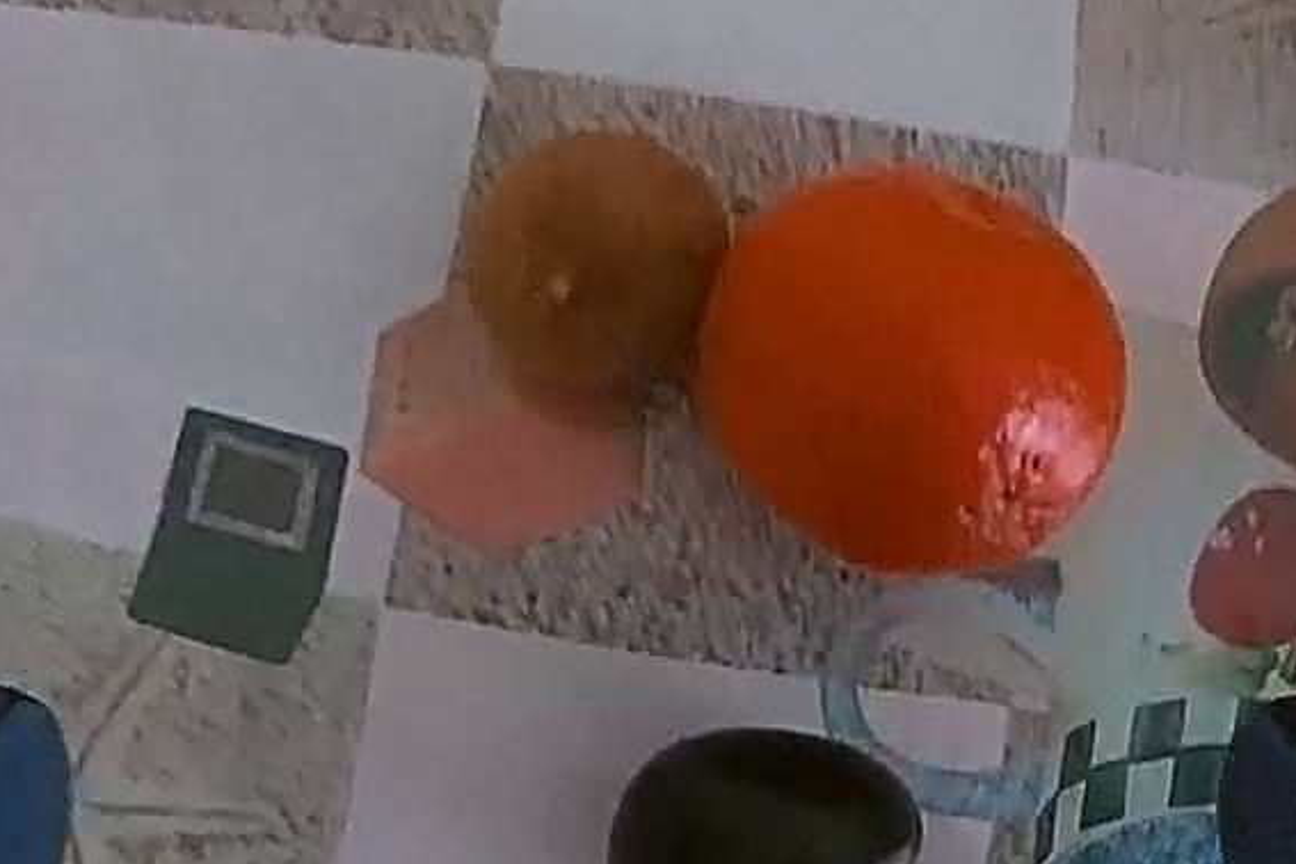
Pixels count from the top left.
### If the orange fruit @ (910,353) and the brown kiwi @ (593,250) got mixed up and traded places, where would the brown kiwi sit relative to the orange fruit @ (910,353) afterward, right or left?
right

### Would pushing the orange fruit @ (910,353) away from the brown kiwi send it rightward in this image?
yes

